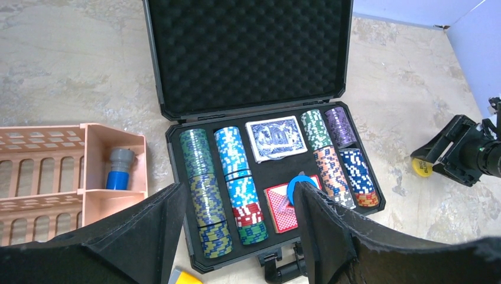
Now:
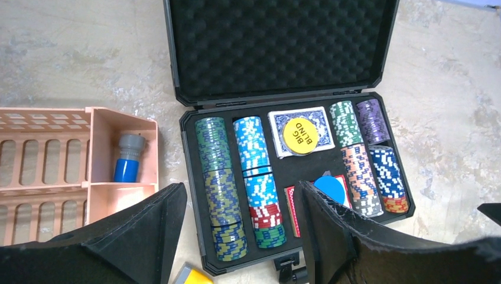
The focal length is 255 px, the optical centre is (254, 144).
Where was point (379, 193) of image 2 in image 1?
[351, 189]
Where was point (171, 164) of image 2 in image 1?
[158, 175]
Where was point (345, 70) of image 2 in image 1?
[312, 84]
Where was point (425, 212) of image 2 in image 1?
[397, 207]
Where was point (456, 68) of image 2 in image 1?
[414, 79]
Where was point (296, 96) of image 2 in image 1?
[270, 108]
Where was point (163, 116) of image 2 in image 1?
[151, 132]
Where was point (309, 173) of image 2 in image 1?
[286, 174]
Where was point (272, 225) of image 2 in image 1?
[254, 222]
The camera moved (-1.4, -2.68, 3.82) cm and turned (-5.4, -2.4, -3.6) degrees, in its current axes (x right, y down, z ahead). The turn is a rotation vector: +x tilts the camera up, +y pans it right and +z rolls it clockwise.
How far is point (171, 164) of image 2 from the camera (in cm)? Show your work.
Same point in image 1: (158, 175)
Lens distortion: small
With the camera's turn undone = (158, 175) rotated by (5.4, 2.4, 3.6) degrees = (170, 145)
Shift in y = 145 - 164 = -19 px
Pixels from centre = 145 - 144 = 1 px
Depth = (focal length · move down - pixels from centre · move ahead) / shift = (255 · (-2.68) - 1 · 3.82) / (-19) = (-683.4 - 3.82) / (-19) = -687.22 / (-19) = 36.2 cm
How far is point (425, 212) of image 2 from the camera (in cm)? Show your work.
Same point in image 1: (397, 207)
Lens distortion: small
With the camera's turn undone = (397, 207) rotated by (5.4, 2.4, 3.6) degrees = (405, 192)
Shift in x = 405 - 425 = -20 px
Pixels from centre = 405 - 254 = 151 px
Depth = (focal length · move right - pixels from centre · move ahead) / shift = (255 · (-1.4) - 151 · 3.82) / (-20) = (-357 - 576.82) / (-20) = -933.82 / (-20) = 46.7 cm
